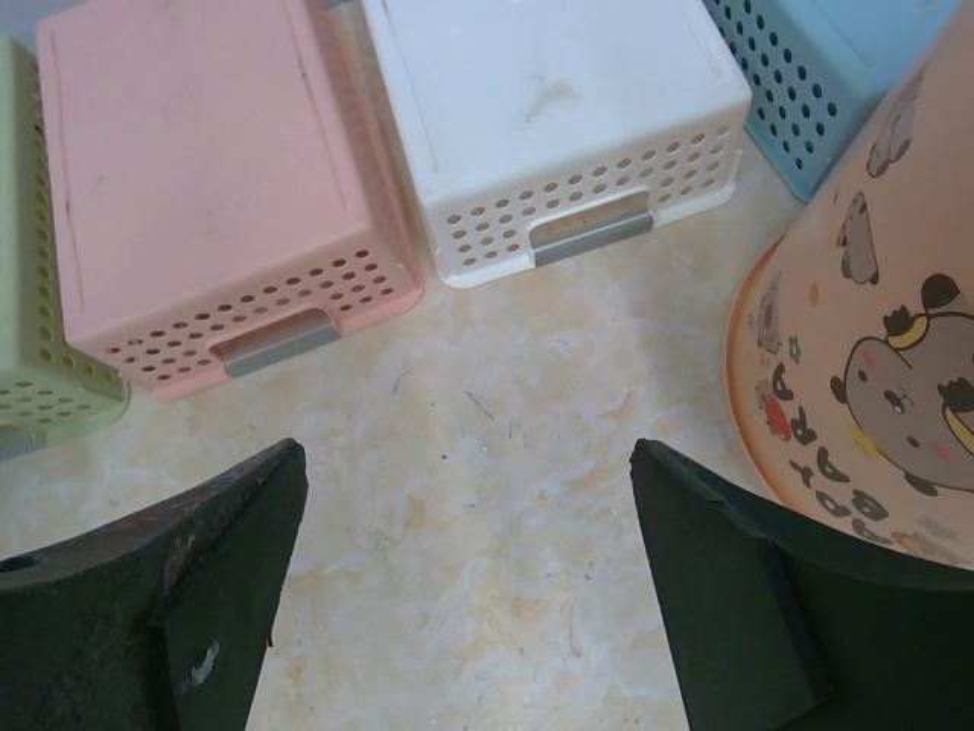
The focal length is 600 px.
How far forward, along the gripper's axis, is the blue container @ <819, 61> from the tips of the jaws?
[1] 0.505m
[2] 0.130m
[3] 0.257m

3

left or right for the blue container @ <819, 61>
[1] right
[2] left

1

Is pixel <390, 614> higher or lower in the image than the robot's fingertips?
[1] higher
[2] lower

2

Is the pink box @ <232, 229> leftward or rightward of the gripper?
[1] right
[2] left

2

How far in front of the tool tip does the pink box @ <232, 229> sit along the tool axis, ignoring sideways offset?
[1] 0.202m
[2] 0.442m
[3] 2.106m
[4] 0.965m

1

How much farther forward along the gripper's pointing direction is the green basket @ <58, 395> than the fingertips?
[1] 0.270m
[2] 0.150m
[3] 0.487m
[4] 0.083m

2

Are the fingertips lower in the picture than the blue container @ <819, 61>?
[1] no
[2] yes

2

